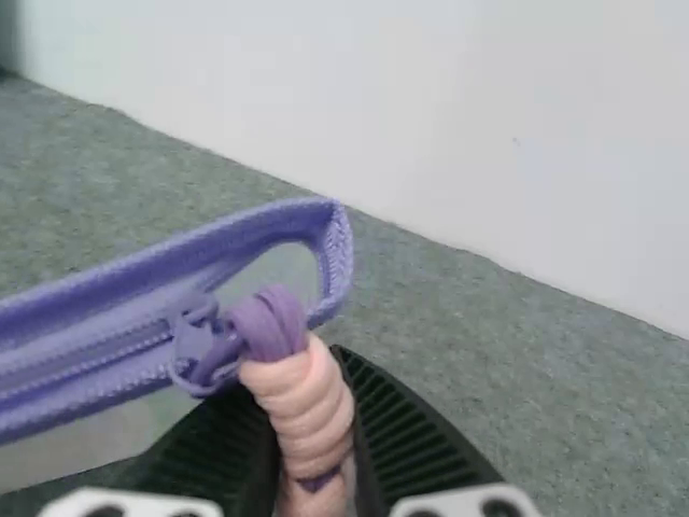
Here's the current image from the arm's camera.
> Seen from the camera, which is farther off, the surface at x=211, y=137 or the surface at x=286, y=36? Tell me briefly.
The more distant is the surface at x=211, y=137.
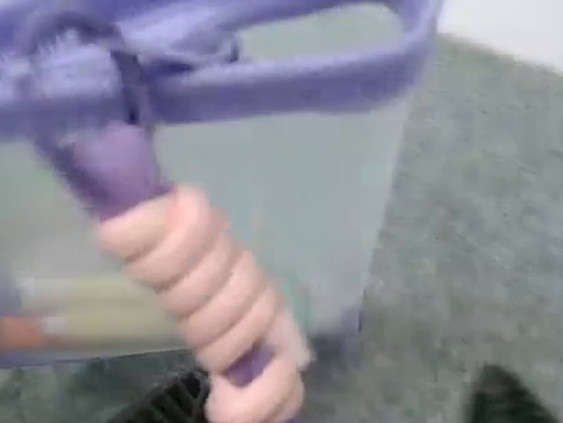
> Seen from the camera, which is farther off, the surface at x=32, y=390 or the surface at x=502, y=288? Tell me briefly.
The more distant is the surface at x=502, y=288.
